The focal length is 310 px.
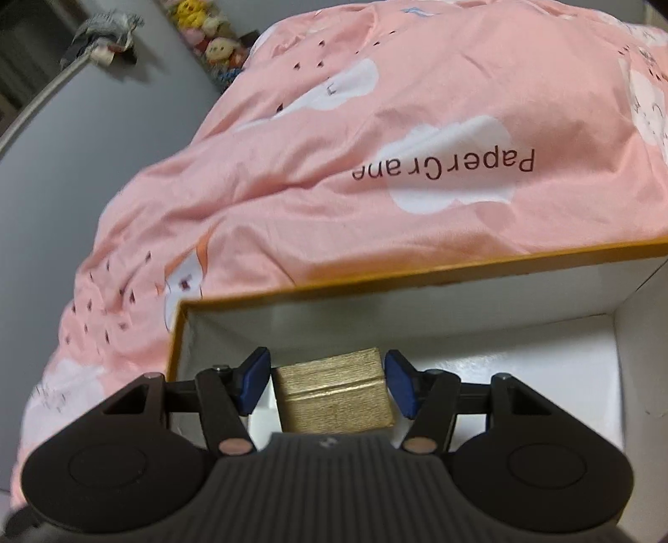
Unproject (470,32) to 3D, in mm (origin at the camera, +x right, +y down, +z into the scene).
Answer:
(158, -279, 260)

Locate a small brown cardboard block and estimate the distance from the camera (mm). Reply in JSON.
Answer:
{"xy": [334, 393], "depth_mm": 132}

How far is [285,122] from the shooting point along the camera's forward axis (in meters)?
0.329

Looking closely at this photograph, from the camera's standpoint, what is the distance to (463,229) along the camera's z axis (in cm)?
22.5

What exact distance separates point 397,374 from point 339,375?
0.032 meters

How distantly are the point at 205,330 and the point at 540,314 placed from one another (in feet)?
0.722

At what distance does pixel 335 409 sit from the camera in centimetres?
13.0

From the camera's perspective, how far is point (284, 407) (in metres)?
0.132

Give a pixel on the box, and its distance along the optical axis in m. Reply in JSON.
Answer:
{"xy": [418, 276], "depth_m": 0.134}

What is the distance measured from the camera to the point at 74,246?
0.911m

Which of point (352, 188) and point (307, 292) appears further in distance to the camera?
point (352, 188)

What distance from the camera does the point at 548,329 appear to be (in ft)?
0.633

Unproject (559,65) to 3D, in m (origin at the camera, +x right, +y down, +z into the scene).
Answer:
(0.218, -0.201, 0.193)

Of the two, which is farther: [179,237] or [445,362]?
[179,237]

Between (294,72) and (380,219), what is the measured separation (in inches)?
12.54

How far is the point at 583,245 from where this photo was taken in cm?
19.5

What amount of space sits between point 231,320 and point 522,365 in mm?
205

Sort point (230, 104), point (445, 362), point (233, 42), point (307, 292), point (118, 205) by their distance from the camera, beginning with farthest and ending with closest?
point (233, 42) > point (230, 104) > point (118, 205) > point (445, 362) > point (307, 292)

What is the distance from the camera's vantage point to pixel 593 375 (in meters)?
0.165
